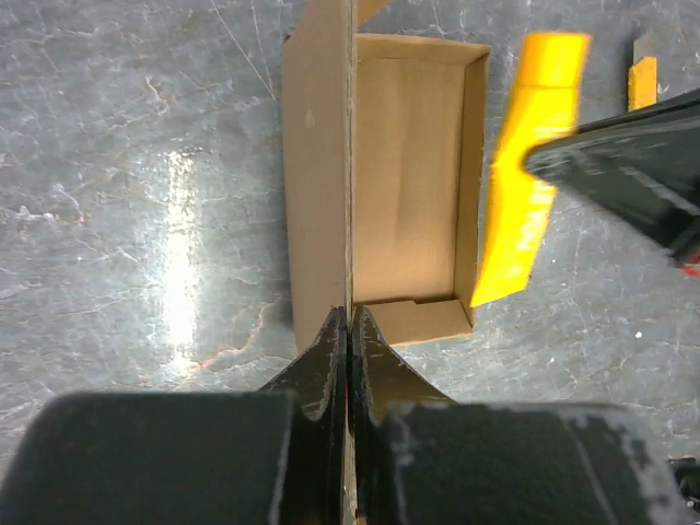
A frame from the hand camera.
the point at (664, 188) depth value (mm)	175
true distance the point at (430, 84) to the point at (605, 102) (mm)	156
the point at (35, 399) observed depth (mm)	293
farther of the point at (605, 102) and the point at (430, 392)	point at (605, 102)
